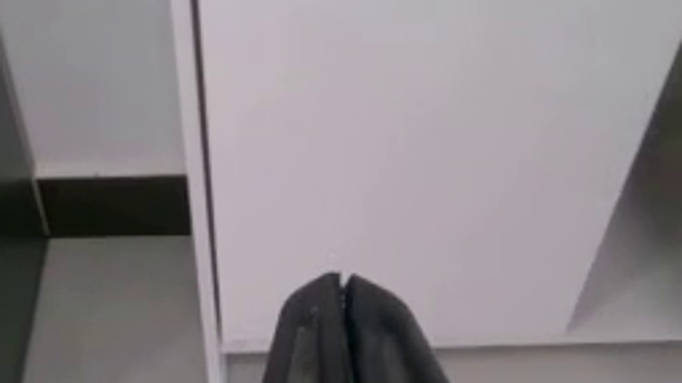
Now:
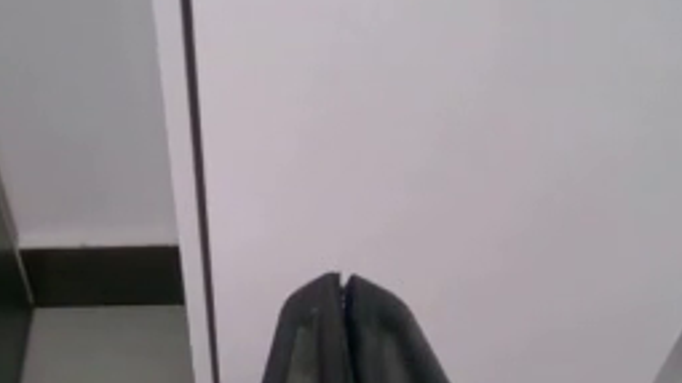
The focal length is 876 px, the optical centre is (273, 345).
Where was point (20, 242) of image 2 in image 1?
[37, 172]
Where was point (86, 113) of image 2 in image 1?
[99, 49]
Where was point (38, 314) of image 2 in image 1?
[53, 243]
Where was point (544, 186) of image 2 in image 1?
[487, 62]
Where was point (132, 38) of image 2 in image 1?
out of view
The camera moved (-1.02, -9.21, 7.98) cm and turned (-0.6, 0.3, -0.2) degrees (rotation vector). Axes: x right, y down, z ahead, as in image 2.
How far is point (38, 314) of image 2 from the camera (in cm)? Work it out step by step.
Match in image 1: (53, 243)
Lens distortion: small
Corrected for the turn = (53, 243) rotated by (0.6, -0.3, 0.2) degrees = (48, 233)
Shift in y = 233 − 314 = -81 px
Pixels from centre = 233 − 345 = -112 px
Depth = (focal length × move down − pixels from centre × move ahead) / shift = (876 × (-9.21) − (-112) × 7.98) / (-81) = (-8067.96 − (-893.76)) / (-81) = -7174.2 / (-81) = 88.6 cm
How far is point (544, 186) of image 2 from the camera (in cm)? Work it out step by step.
Match in image 1: (487, 62)
Lens distortion: small
Corrected for the turn = (487, 62) rotated by (0.6, -0.3, 0.2) degrees = (484, 53)
Shift in y = 53 − 186 = -133 px
Pixels from centre = 53 − 345 = -292 px
Depth = (focal length × move down − pixels from centre × move ahead) / shift = (876 × (-9.21) − (-292) × 7.98) / (-133) = (-8067.96 − (-2330.16)) / (-133) = -5737.8 / (-133) = 43.1 cm
